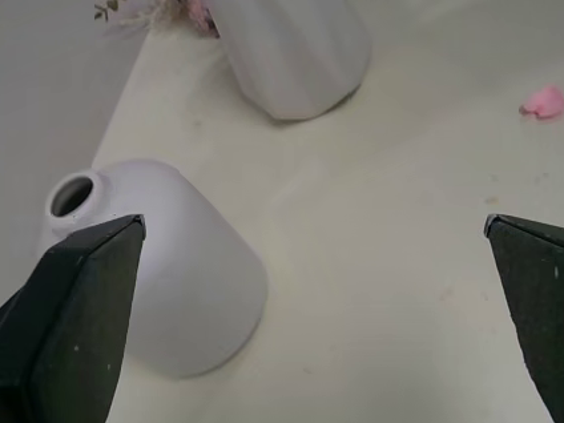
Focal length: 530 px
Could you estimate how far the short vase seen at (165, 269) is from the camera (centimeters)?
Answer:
20.0 centimeters
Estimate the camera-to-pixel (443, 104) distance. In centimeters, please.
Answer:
27.4 centimeters
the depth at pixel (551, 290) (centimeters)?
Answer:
8.3 centimeters
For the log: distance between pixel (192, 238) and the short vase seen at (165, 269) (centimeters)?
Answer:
1.7 centimeters
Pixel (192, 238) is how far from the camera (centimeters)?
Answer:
21.0 centimeters
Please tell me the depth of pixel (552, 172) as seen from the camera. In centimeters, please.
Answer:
22.8 centimeters
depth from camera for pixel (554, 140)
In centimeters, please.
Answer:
23.6 centimeters
